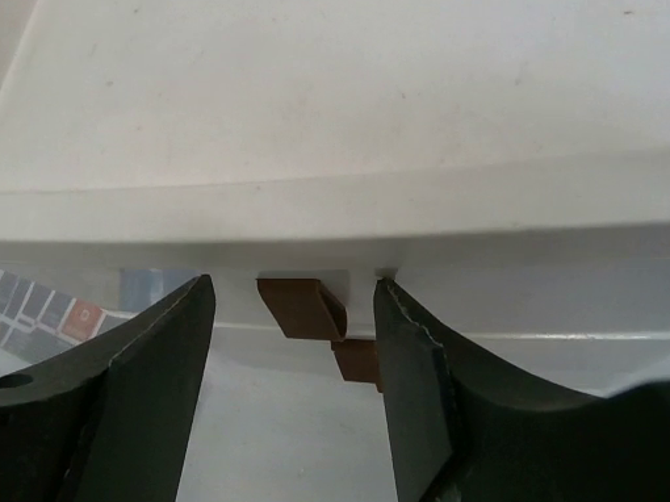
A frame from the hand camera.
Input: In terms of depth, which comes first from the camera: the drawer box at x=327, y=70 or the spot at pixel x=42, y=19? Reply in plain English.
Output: Of the drawer box at x=327, y=70 and the spot at pixel x=42, y=19, the one in front from the camera's view is the drawer box at x=327, y=70.
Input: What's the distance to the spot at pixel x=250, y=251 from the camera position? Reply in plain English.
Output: From the viewpoint of this photo, the spot at pixel x=250, y=251 is 130 mm away.
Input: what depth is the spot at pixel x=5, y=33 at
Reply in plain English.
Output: The spot at pixel x=5, y=33 sits 189 mm from the camera.
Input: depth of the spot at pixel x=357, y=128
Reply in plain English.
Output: Along the camera's viewing axis, the spot at pixel x=357, y=128 is 135 mm out.
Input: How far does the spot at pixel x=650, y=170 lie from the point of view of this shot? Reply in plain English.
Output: The distance from the camera to the spot at pixel x=650, y=170 is 100 mm.
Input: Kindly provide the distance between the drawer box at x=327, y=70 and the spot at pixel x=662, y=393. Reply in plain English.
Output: The spot at pixel x=662, y=393 lies at a distance from the drawer box at x=327, y=70 of about 127 mm.
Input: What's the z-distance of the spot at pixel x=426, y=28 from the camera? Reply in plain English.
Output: The spot at pixel x=426, y=28 is at a depth of 139 mm.
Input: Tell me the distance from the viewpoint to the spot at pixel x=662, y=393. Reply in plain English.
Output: In camera coordinates, the spot at pixel x=662, y=393 has a depth of 36 mm.
